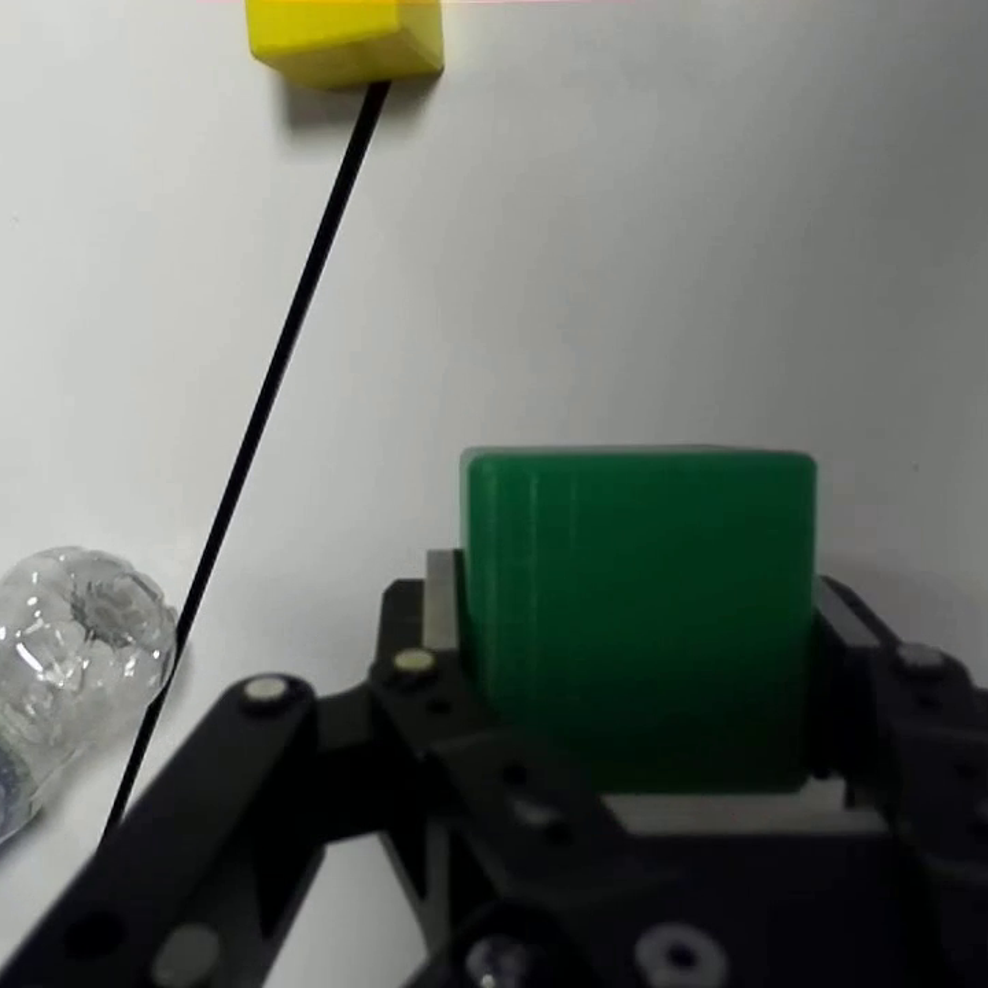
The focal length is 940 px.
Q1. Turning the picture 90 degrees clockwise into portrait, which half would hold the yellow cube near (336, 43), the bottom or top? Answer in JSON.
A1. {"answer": "top"}

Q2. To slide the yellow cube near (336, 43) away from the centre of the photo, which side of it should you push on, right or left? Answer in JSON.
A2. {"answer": "right"}

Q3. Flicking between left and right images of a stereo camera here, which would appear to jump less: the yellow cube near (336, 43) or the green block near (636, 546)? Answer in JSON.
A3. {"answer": "the yellow cube"}

